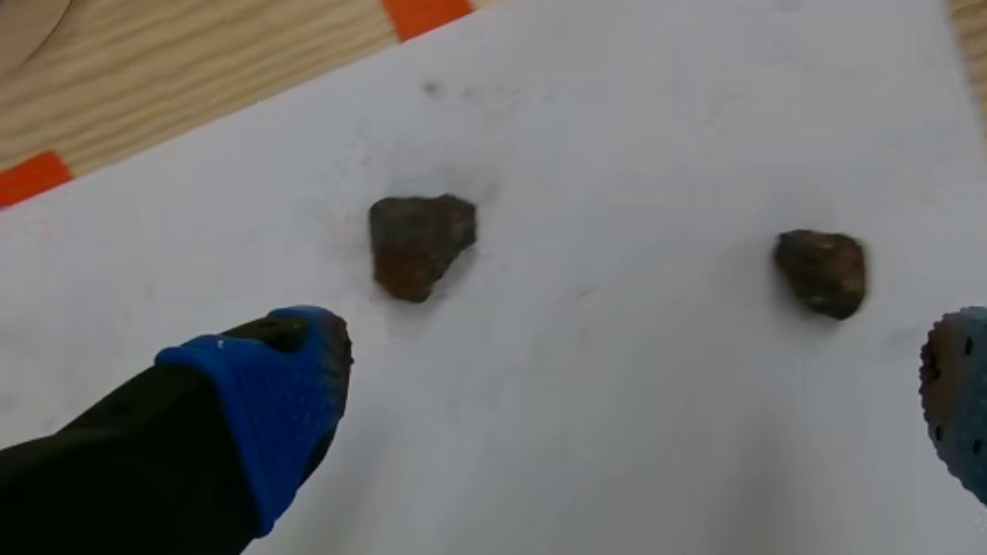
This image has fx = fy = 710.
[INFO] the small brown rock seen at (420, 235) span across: 22 millimetres
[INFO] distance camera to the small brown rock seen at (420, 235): 160 millimetres
